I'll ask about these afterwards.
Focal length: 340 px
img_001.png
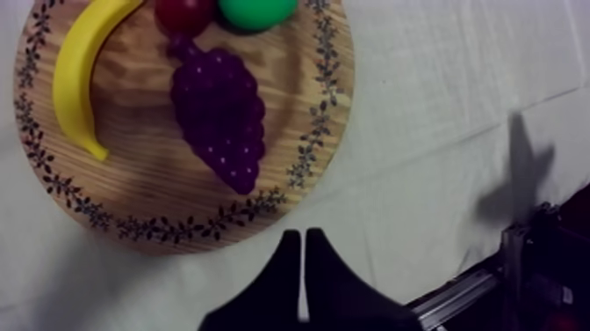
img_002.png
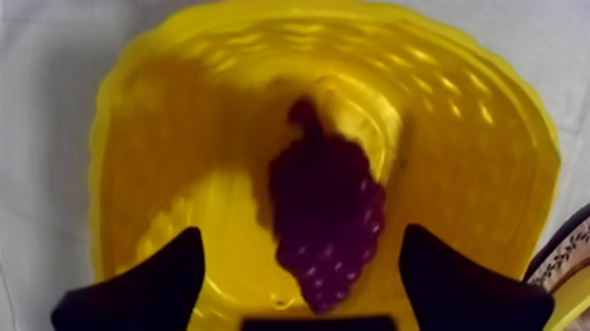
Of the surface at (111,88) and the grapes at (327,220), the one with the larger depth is the grapes at (327,220).
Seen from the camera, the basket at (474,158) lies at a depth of 0.165 m.
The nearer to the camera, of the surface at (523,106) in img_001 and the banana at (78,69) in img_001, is the banana at (78,69) in img_001.
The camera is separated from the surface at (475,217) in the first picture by 0.368 m.
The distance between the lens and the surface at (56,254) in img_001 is 0.272 m.
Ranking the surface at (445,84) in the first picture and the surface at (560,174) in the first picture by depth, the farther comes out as the surface at (560,174) in the first picture.
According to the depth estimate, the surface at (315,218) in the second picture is 0.183 m from the camera.
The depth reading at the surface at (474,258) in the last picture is 0.158 m.
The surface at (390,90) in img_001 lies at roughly 0.320 m from the camera.
